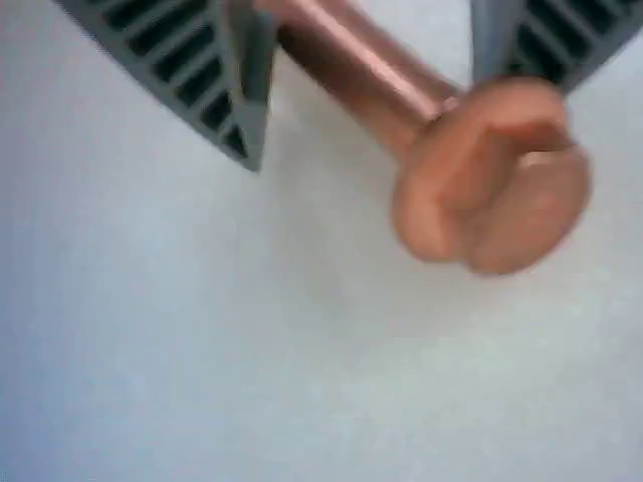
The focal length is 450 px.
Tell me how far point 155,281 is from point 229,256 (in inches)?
0.85

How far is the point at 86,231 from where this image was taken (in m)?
0.12

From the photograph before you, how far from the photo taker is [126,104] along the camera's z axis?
0.11 metres

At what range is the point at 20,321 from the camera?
12.4 cm

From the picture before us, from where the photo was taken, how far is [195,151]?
11.9 centimetres

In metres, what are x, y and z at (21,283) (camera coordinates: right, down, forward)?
(-0.079, 0.011, 0.120)

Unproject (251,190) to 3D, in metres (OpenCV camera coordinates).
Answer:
(-0.019, -0.014, 0.125)

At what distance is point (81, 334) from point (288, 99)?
0.286 feet

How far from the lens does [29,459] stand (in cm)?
13.6

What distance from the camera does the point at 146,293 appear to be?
5.02 inches

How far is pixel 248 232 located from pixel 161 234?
23 millimetres

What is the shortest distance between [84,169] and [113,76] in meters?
0.02

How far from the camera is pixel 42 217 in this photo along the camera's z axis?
0.383 ft

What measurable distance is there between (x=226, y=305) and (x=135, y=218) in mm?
35

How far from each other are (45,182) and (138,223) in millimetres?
24

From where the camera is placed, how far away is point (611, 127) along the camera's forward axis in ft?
0.47

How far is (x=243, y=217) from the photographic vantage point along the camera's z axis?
127mm

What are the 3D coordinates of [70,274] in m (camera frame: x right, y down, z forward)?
(-0.067, 0.009, 0.122)
